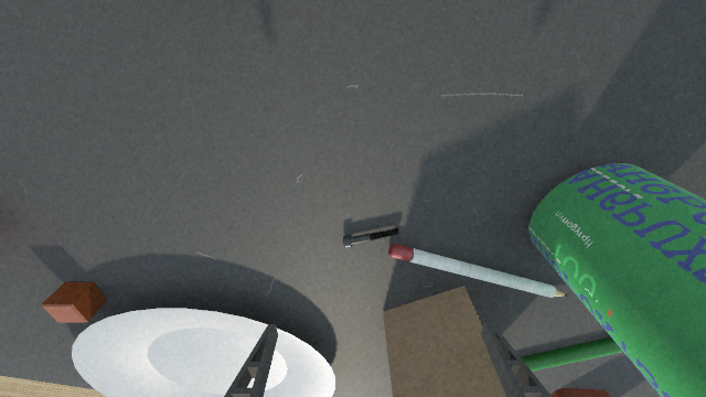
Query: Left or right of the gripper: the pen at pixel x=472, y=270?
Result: right
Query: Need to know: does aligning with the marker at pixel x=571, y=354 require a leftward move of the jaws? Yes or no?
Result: no
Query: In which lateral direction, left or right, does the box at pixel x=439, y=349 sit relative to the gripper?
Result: right
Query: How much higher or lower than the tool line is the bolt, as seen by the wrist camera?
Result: up: 1.0 cm
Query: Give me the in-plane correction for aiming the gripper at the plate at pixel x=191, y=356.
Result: left: 15.7 cm / down: 13.1 cm
